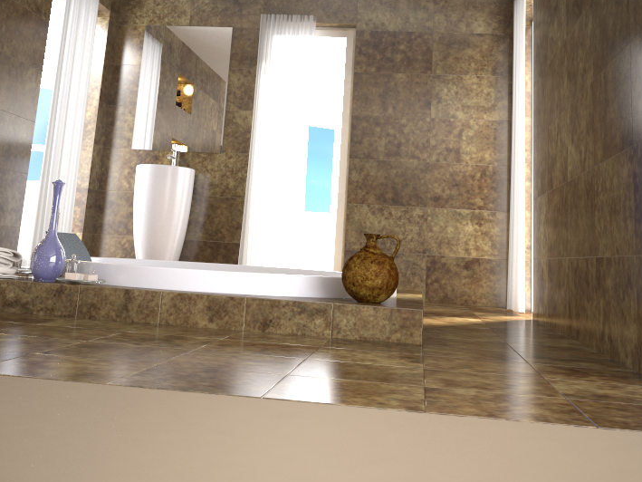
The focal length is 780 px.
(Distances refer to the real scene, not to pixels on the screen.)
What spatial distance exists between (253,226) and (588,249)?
11.3 ft

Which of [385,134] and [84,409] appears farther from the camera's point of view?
[385,134]

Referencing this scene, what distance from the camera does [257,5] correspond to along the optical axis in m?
6.40

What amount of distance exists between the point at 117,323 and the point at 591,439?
77.2 inches

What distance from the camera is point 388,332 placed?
3.01 metres

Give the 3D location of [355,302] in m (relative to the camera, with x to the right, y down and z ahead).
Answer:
(0.14, 0.23, 3.21)

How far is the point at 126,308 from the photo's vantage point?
3.14 m

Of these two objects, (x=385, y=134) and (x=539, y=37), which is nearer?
(x=539, y=37)

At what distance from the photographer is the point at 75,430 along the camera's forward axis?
1.32 m

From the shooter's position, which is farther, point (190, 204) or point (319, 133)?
point (319, 133)

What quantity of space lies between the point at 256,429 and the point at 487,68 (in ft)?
17.2

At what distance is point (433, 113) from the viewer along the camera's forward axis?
620 cm

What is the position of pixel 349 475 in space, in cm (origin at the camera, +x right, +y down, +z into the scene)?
(4, 32, 117)

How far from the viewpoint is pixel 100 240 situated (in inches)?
256

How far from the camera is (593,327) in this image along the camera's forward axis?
10.5ft

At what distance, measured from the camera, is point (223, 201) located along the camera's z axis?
252 inches

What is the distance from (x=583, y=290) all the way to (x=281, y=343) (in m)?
1.41

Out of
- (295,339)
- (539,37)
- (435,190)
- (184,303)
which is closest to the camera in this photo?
(295,339)

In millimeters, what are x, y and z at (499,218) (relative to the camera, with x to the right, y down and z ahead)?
(1373, -177, 6118)

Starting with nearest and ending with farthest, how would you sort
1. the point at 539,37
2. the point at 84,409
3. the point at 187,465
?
the point at 187,465 < the point at 84,409 < the point at 539,37

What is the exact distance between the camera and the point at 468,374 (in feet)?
7.43

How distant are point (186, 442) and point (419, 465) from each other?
357mm

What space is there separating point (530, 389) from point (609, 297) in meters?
1.02
